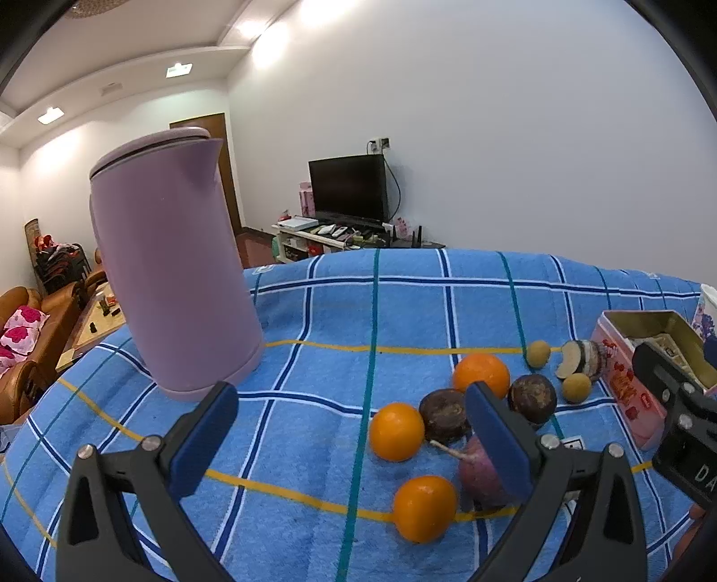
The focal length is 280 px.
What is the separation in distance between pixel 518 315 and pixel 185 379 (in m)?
0.339

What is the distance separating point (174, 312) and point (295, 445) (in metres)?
0.138

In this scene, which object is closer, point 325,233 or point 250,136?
point 325,233

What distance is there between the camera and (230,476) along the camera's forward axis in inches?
5.89

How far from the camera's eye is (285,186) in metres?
2.687

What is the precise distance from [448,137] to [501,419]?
1.564 m

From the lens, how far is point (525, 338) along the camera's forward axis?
243 mm

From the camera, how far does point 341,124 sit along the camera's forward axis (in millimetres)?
1739

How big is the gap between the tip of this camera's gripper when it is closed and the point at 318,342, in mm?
155

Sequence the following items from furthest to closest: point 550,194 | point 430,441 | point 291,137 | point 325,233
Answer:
1. point 291,137
2. point 325,233
3. point 550,194
4. point 430,441

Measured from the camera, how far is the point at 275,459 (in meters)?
0.160

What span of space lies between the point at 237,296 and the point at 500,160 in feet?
4.536

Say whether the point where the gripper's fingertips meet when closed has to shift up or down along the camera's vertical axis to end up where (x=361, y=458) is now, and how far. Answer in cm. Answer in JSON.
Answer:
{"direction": "down", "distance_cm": 6.7}

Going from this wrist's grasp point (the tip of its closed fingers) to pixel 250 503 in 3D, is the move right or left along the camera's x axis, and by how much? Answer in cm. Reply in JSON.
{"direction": "left", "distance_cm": 6.3}

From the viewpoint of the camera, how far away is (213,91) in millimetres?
2868

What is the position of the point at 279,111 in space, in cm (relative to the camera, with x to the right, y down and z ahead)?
(-72.9, -201.5, 224.4)

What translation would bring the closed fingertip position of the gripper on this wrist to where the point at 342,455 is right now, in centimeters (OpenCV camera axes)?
(-0.5, 6.5, 3.5)

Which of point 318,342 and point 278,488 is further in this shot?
point 318,342

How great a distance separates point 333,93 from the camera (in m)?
1.650

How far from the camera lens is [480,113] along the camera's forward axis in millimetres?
1016

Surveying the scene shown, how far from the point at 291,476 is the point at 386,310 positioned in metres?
0.187

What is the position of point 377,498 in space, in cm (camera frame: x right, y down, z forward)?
(1.7, 11.8, 13.8)

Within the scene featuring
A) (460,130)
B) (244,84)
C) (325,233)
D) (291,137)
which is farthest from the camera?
(244,84)

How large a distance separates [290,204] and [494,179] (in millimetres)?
2163

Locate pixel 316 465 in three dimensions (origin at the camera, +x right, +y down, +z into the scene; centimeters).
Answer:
(-2.3, 10.4, 15.8)

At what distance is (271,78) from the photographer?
2.111 meters

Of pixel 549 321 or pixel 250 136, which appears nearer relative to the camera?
pixel 549 321
